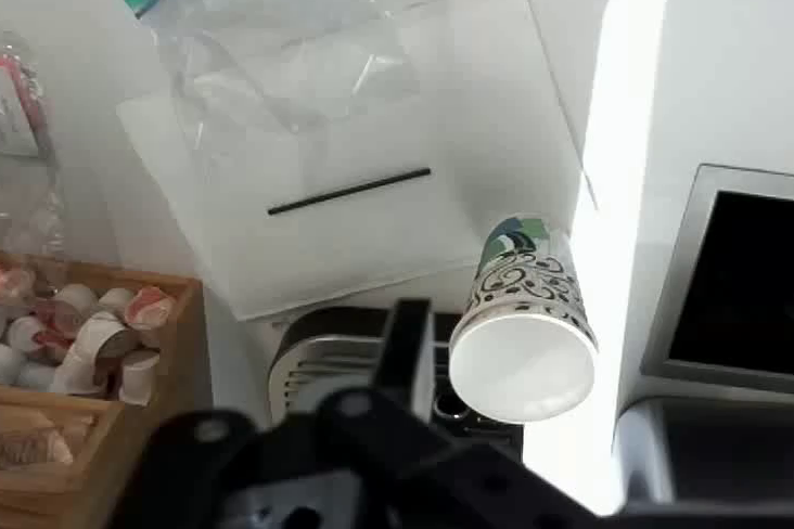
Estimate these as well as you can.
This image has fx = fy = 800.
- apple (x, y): Apple not visible
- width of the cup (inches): 3
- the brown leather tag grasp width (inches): Not in this picture
